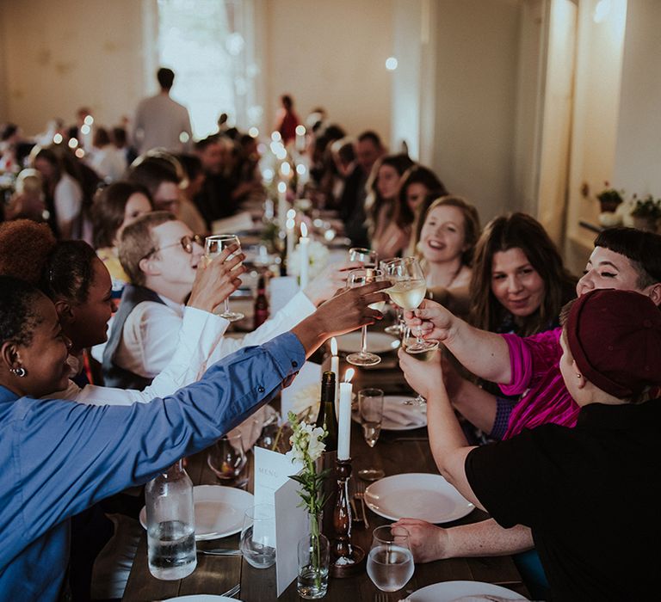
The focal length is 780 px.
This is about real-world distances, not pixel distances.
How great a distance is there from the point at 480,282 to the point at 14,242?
146 cm

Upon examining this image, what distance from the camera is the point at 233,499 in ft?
6.03

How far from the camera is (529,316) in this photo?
2.57 m

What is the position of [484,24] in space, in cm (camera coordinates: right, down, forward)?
(113, -202, 568)

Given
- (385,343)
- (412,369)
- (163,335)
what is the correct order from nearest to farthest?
(412,369) < (163,335) < (385,343)

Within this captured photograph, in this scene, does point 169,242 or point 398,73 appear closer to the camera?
point 169,242

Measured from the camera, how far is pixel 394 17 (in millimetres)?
11734

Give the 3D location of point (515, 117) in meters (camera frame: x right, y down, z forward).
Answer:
(1.36, -1.35, 5.73)

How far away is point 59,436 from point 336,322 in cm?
61

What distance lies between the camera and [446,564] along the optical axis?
1.59m

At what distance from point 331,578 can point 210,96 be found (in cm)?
1366

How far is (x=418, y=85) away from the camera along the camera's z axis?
7.18m

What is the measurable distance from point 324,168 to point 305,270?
22.3 ft

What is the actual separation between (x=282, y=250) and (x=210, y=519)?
9.29ft

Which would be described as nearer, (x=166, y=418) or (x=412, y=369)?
(x=166, y=418)

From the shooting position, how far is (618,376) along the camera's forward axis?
1325mm

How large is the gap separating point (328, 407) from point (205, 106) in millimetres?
13311

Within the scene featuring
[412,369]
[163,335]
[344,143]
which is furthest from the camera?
[344,143]

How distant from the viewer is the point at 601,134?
14.4 feet

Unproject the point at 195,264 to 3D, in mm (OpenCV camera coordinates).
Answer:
(-446, -121, 2578)

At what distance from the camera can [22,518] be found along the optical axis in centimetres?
138

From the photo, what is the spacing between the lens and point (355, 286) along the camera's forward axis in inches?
72.6

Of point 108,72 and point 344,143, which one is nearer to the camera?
point 344,143
